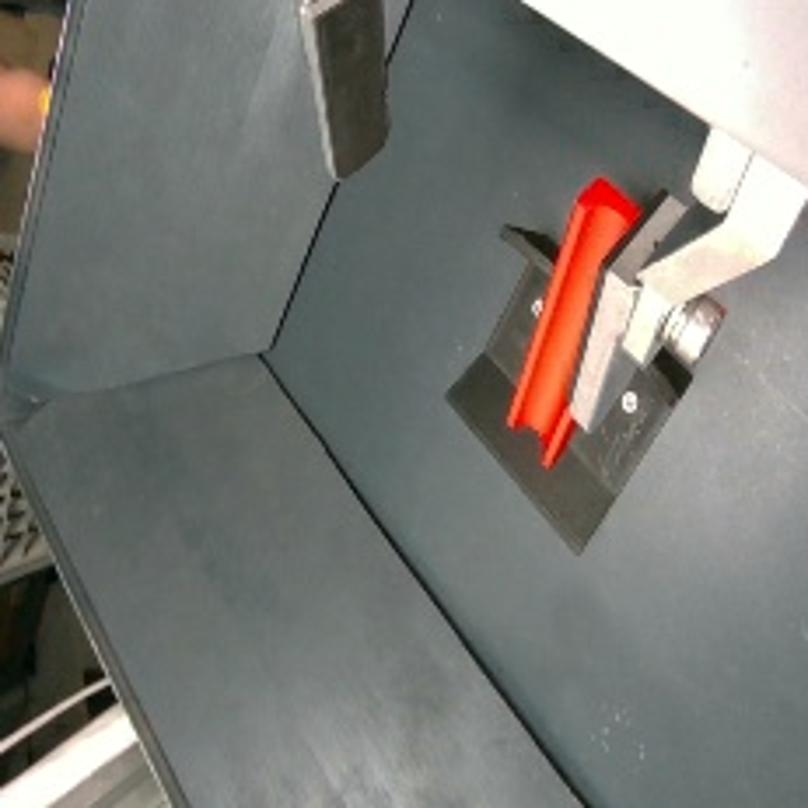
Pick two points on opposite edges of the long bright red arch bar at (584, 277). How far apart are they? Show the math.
Actual span: about 14.5 cm
Opposite edges: (537, 430), (613, 187)
Span in the image = sqrt((613 - 537)^2 + (430 - 187)^2) = 255 px
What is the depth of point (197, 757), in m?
0.395
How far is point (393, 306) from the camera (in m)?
0.446
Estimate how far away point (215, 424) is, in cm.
49.5
